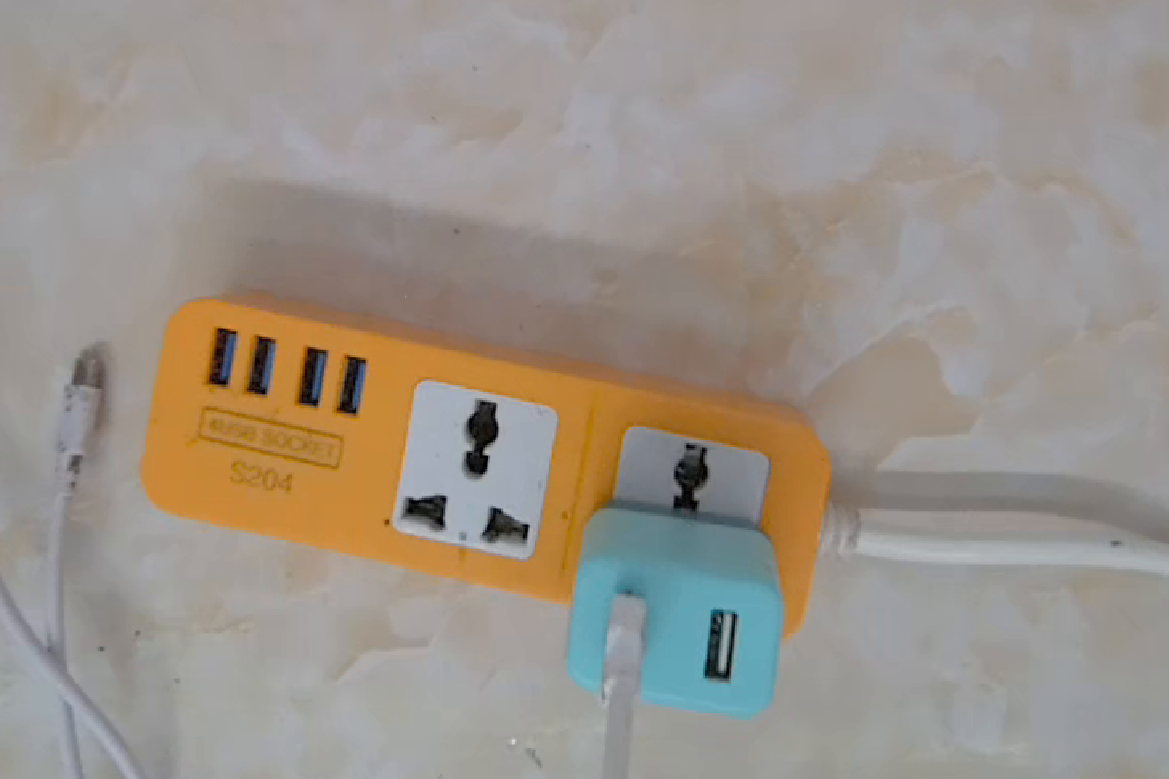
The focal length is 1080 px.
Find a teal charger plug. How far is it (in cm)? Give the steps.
Position in the image: (704, 582)
Endpoints: (574, 595), (782, 626)
Apparent size = sqrt((782 - 574)^2 + (626 - 595)^2) = 210 px
Actual size: about 3.9 cm
Depth = focal length * actual size / apparent size = 1080 * 3.9 / 210 = 20.1 cm
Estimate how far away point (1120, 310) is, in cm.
26.9
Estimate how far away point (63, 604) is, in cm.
27.5
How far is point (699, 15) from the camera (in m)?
0.271
